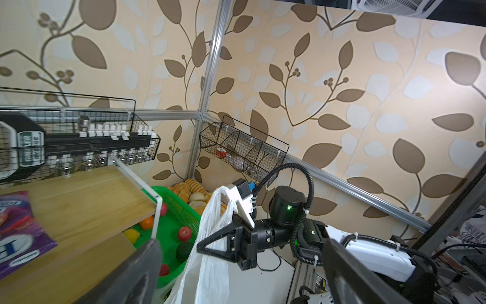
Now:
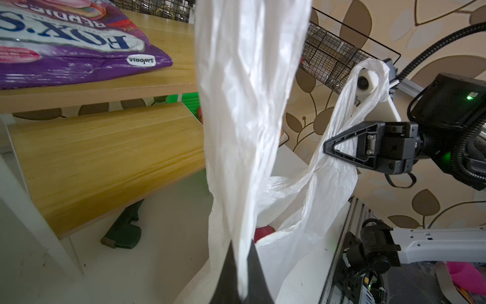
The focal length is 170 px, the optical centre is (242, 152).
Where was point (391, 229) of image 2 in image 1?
[308, 298]
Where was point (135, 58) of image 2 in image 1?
[18, 260]
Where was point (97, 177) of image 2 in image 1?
out of view
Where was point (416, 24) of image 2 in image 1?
[292, 125]
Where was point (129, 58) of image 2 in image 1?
[12, 263]
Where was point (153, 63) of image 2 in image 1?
[37, 254]
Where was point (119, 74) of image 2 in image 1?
[0, 277]
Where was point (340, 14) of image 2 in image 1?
[247, 120]
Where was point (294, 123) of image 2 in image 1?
hidden
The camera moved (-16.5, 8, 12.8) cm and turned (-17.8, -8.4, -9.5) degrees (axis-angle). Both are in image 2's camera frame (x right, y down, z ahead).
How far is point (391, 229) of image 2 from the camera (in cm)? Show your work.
Match in image 1: (308, 298)
Lens distortion: small, but non-square pixels can throw off triangulation
Depth by eye: about 42.9 cm
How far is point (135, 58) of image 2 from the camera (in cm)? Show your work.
Match in image 1: (18, 260)
Lens distortion: small, but non-square pixels can throw off triangulation
Depth by eye: about 14.6 cm
